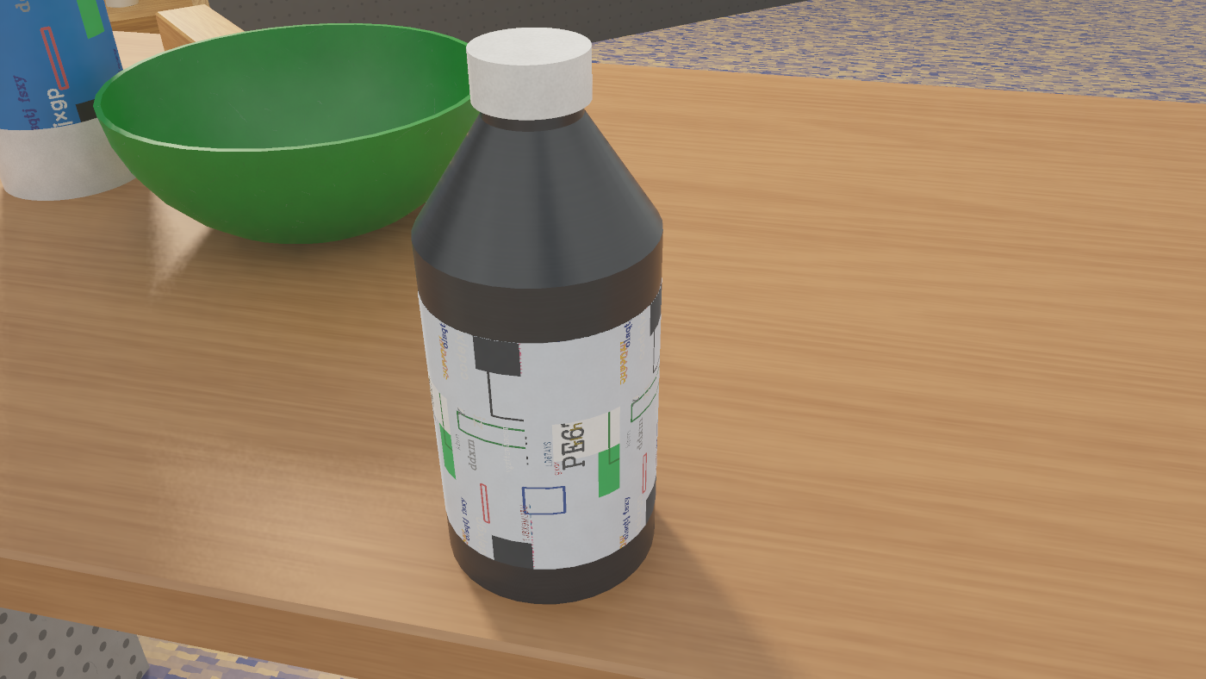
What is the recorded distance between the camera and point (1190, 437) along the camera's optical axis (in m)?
0.36

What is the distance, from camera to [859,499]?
0.33m

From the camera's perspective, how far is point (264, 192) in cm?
42.1

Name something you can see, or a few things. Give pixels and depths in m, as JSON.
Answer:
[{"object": "bottle", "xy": [542, 330], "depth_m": 0.242}]

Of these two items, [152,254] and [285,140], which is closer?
[152,254]

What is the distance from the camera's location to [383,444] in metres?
0.36

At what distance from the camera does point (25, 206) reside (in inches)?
20.75

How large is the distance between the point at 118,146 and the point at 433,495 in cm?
23.0

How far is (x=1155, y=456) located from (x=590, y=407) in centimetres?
22.1

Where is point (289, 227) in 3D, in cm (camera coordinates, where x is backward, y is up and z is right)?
(-44.4, 5.0, -14.1)

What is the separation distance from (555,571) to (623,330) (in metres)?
0.08

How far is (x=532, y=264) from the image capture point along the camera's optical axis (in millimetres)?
235

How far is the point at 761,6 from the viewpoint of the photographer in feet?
13.11

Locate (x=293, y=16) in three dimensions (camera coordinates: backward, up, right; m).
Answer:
(-3.035, 0.991, -0.951)

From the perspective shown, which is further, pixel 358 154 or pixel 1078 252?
pixel 1078 252

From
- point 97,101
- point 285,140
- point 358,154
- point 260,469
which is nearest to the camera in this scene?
point 260,469

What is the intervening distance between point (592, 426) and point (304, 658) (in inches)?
4.99

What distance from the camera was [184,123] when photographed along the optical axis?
20.71 inches
